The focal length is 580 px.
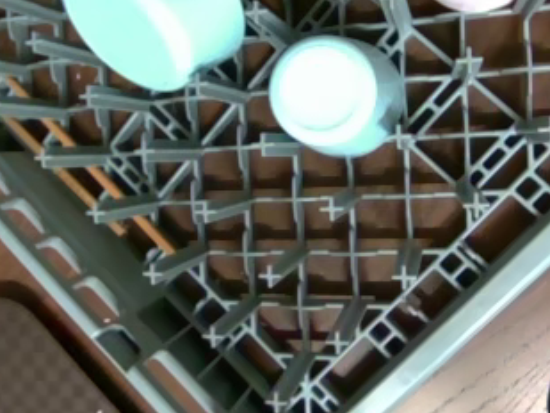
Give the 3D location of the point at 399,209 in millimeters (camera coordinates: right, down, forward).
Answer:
(85, 1, 397)

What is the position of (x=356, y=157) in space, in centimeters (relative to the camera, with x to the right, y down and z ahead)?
(5.6, -3.4, 40.0)

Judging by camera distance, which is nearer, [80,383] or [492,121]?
[492,121]

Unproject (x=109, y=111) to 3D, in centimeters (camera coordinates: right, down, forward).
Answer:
(-12.8, -7.4, 44.1)

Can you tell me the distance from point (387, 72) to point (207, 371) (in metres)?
0.235

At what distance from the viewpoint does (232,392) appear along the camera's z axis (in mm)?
412

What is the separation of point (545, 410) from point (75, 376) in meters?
0.358

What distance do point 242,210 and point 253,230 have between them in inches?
0.76

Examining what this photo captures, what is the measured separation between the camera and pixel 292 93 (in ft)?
0.992

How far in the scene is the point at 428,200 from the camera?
0.389m

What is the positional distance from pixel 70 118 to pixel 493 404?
376 millimetres

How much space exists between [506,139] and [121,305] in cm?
27.5

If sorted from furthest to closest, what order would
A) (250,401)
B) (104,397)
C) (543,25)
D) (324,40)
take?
(104,397), (250,401), (543,25), (324,40)

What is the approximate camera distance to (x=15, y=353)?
19.65 inches

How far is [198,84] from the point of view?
0.383 meters

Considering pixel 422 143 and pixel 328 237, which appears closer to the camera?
pixel 422 143

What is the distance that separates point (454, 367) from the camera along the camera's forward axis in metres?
0.405

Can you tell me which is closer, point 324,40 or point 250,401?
point 324,40

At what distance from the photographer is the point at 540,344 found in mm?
389

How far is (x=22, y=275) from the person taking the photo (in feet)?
1.616

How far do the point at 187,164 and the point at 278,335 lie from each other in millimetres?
143

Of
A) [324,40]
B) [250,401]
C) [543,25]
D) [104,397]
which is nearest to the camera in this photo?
[324,40]

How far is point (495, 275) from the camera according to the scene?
0.364m
